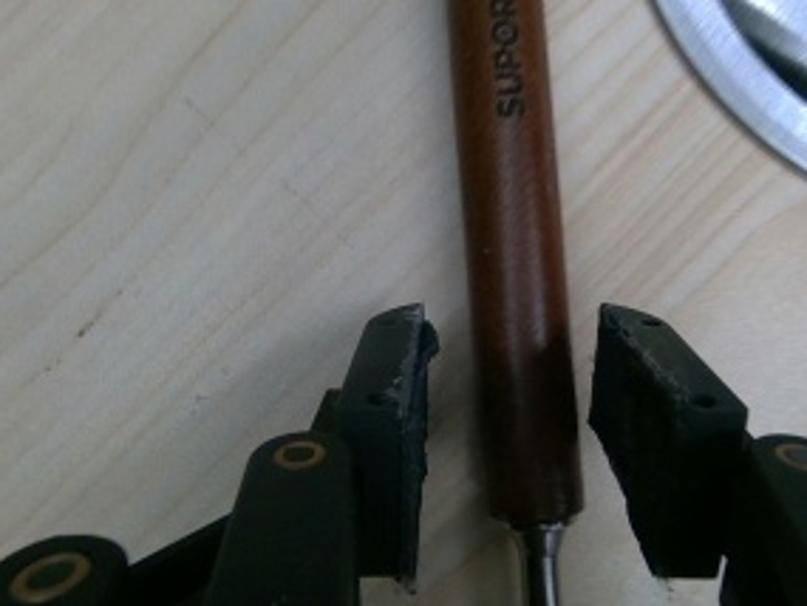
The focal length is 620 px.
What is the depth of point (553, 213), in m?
0.115
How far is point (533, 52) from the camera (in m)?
0.116
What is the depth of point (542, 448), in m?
0.100
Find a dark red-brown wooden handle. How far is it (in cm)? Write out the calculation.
Position in the image: (496, 26)
Edges: (469, 253), (562, 246)
Apparent size = sqrt((562 - 469)^2 + (253 - 246)^2) = 93 px
True size: about 1.7 cm
Depth = focal length * true size / apparent size = 620 * 1.7 / 93 = 11.3 cm
